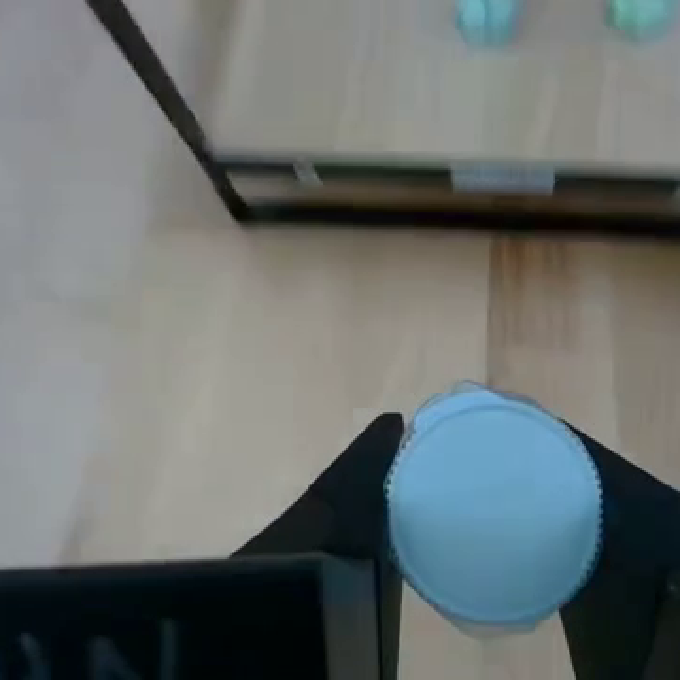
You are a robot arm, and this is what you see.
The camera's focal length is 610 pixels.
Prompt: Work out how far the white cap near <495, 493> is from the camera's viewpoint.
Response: About 6.9 cm.

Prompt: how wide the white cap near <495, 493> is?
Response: About 2.4 cm.

